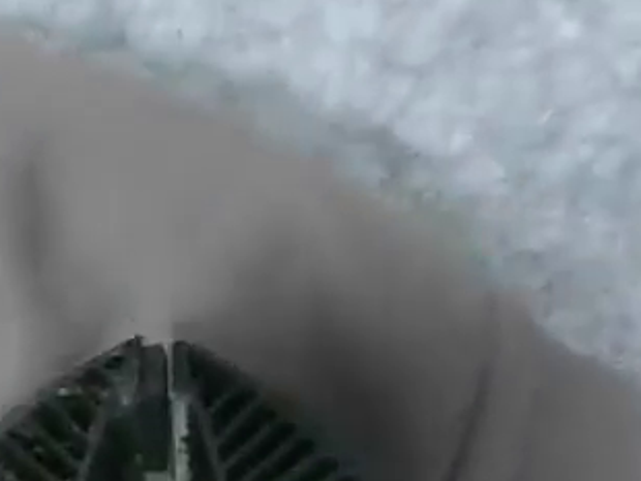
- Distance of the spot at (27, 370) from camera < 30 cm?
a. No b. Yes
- b
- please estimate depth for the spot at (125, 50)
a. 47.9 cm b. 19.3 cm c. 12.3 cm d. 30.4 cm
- c
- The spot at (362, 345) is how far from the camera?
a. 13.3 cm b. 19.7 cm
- a
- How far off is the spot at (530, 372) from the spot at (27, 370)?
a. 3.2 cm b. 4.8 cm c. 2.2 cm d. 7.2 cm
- d
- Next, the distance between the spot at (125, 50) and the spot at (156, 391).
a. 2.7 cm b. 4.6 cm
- b
